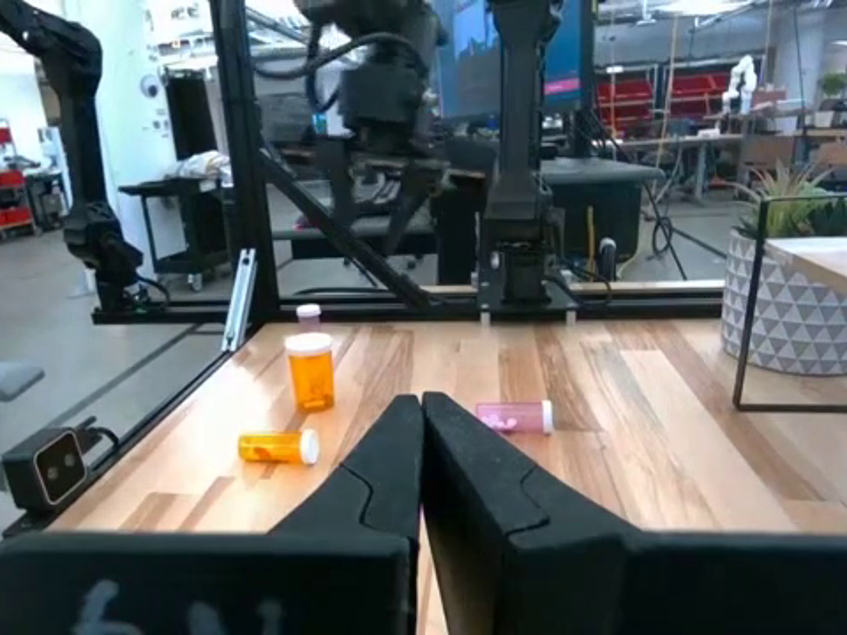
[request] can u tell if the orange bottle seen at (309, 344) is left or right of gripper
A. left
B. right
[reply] A. left
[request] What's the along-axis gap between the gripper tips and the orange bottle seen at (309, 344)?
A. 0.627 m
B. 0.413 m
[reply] B. 0.413 m
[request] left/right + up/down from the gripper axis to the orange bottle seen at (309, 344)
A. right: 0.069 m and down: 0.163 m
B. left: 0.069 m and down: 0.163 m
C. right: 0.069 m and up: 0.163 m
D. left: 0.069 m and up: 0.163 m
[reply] B. left: 0.069 m and down: 0.163 m
